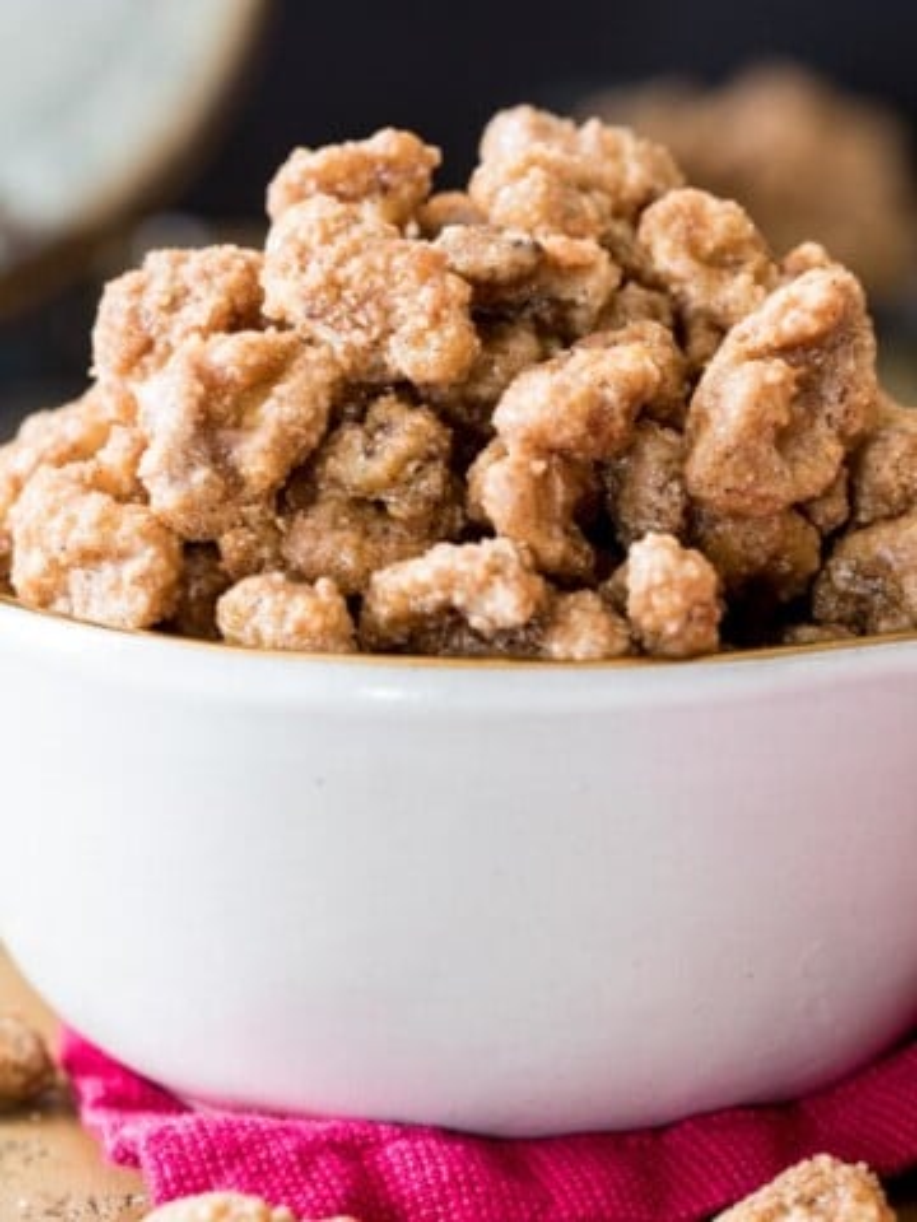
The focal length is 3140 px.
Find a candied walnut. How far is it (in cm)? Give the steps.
Position in the image: (783, 398)
Edges: (722, 510), (852, 276)
Size in the image = √((852 − 722)² + (510 − 276)²) = 268 px
True size ≈ 3.1 cm
Depth = focal length × true size ÷ size in the image = 3140 × 3.1 ÷ 268 = 36.3 cm
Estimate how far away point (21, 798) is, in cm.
37.1
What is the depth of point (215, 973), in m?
0.368
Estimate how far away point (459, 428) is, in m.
0.374
